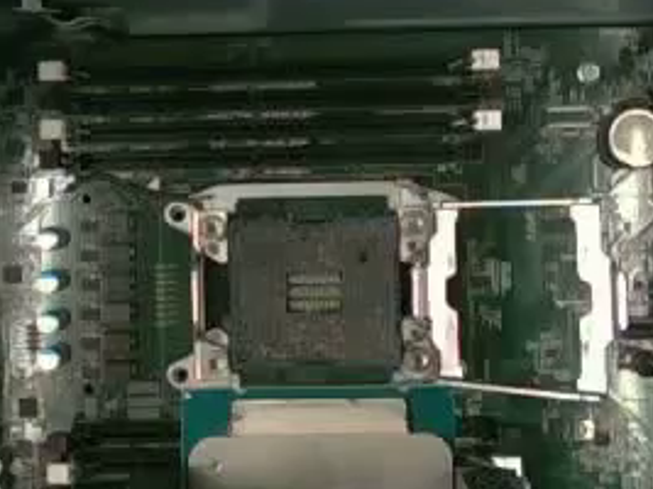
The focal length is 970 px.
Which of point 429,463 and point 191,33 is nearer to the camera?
point 429,463

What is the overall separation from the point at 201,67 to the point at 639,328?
0.174 m

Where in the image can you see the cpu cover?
(602,301)

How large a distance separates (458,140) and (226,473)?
0.205 m

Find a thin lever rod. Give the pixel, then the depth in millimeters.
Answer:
(527, 392), 345 millimeters

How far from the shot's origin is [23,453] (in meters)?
0.339

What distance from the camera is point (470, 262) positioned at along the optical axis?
34.5 cm

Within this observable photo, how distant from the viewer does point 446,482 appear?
0.538 ft

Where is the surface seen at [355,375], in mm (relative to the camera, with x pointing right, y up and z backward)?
(10, -44, -342)

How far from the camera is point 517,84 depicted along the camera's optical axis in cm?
34.4

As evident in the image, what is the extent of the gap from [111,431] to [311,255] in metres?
0.092

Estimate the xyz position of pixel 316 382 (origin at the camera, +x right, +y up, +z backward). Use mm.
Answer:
(-4, -46, -340)

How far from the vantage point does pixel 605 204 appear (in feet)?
1.137

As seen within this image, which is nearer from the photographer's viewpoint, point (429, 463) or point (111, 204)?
point (429, 463)

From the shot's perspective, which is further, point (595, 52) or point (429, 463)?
point (595, 52)

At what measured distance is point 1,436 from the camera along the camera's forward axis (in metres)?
0.339

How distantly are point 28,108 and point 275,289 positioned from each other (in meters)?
0.108

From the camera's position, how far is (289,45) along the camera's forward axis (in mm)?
338

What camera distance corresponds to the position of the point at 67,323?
13.30 inches
